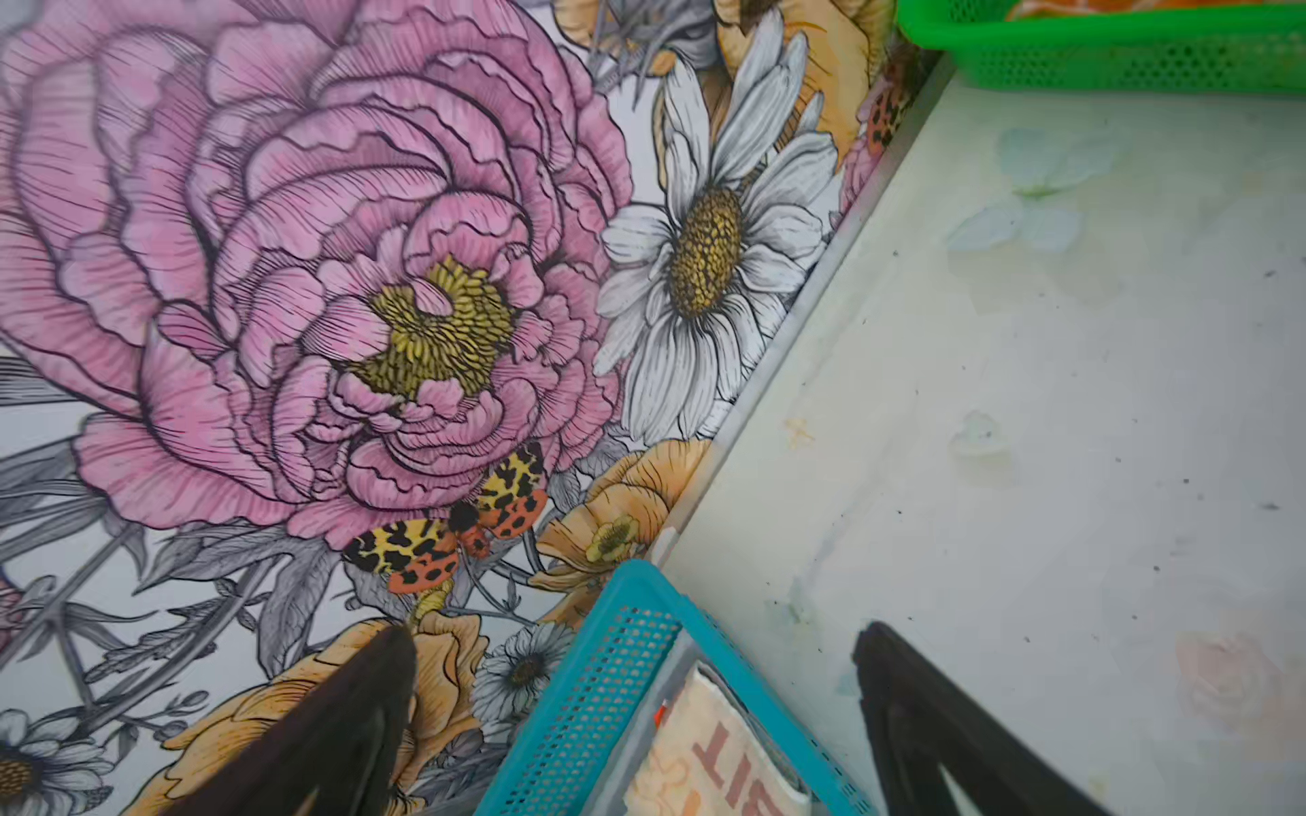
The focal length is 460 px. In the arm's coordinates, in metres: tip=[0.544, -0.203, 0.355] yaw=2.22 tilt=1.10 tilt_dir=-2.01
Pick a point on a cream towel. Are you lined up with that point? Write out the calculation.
Cream towel: at (706, 749)
Going straight down, the gripper lands at: (950, 632)
Gap right in the picture ≈ -0.185 m
Gap up in the picture ≈ -0.079 m
Picture right, in the arm's axes = (cos(yaw), sin(yaw)) = (cos(2.22), sin(2.22)) = (-0.605, 0.797)
Picture up, in the arm's axes = (-sin(yaw), cos(yaw)) = (-0.797, -0.605)
Move = gap right × picture right + gap up × picture up = -0.185 × (-0.605, 0.797) + (-0.079) × (-0.797, -0.605) = (0.175, -0.100) m
Goal = tip + move = (0.544, -0.203) + (0.175, -0.100) = (0.719, -0.303) m
Length of the move = √(0.175² + (-0.100)²) = 0.202 m
Lined up (within 0.02 m)? 0.202 ≥ 0.02, so no
